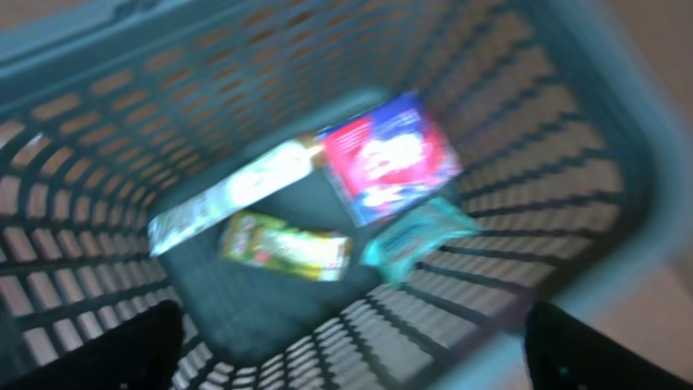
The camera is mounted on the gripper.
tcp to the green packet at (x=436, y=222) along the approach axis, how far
0.289 meters

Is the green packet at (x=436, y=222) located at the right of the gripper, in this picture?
Yes

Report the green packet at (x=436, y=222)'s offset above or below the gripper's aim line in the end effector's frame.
0.139 meters down

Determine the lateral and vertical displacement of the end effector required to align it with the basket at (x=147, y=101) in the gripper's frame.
0.151 meters to the left, then 0.021 meters up

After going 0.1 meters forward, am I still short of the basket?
Yes

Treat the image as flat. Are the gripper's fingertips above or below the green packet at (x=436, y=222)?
Below

